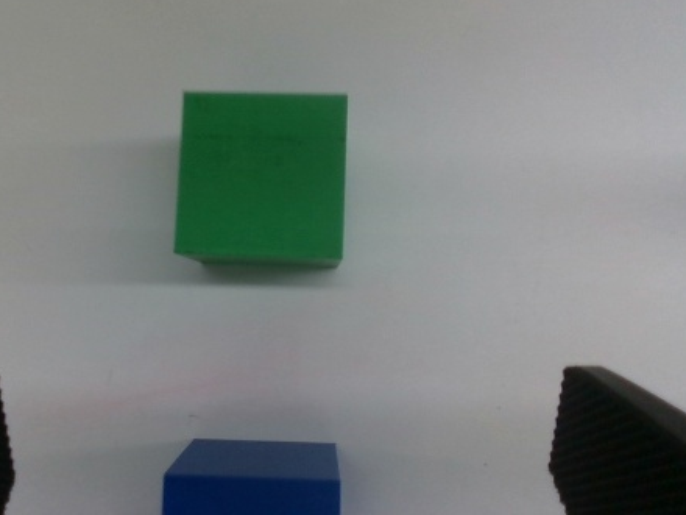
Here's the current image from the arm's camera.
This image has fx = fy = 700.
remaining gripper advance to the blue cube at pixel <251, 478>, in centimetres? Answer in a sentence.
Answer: In the pointing direction, the distance still to close between the jaws and the blue cube at pixel <251, 478> is 5.9 centimetres.
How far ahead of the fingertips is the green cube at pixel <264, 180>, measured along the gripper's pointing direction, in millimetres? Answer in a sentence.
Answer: Along where the gripper points, the separation between its tips and the green cube at pixel <264, 180> is 93 millimetres.
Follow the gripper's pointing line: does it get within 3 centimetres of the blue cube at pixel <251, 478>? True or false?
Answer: false
